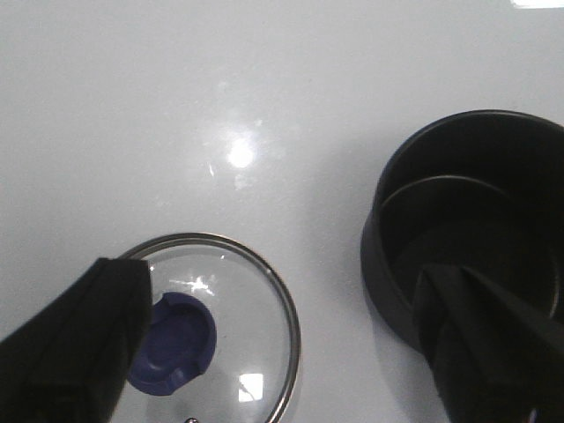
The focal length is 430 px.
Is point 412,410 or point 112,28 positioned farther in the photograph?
point 112,28

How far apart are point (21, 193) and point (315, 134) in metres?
0.258

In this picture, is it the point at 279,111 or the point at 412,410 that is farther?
the point at 279,111

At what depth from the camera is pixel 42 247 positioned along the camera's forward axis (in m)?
0.353

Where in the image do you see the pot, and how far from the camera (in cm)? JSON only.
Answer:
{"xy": [467, 229], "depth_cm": 35.6}

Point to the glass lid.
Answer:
[233,330]

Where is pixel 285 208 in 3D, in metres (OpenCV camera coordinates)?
(0.003, 0.014, 0.365)

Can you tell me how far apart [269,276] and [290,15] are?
0.270 meters

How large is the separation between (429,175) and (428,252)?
2.52 inches

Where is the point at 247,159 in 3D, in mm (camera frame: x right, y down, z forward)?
(-32, -29, 383)

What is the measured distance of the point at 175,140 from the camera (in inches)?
15.37

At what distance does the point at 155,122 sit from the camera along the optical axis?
0.398 meters

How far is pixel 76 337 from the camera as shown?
79 millimetres

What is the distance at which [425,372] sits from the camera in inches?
12.41

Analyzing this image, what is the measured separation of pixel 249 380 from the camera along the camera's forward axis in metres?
0.315

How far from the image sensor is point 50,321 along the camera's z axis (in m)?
0.083

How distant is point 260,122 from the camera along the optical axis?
0.398 m

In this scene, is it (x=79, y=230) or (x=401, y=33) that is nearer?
(x=79, y=230)
